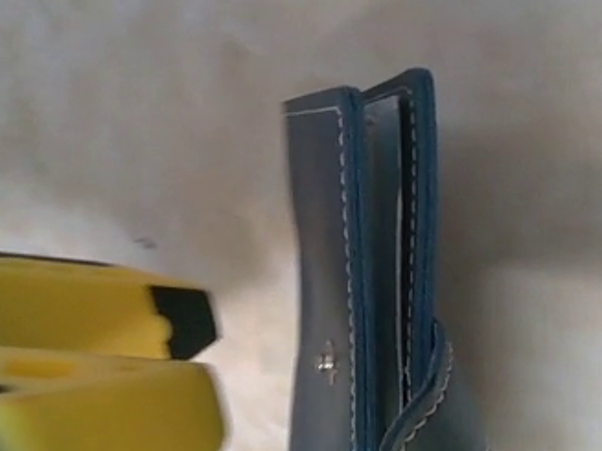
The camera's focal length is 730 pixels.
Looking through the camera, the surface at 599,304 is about 14 centimeters away.
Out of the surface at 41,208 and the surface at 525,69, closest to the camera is the surface at 525,69.
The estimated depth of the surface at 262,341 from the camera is 21 centimeters.
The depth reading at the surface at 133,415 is 11 centimeters.
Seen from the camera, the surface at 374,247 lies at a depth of 14 centimeters.
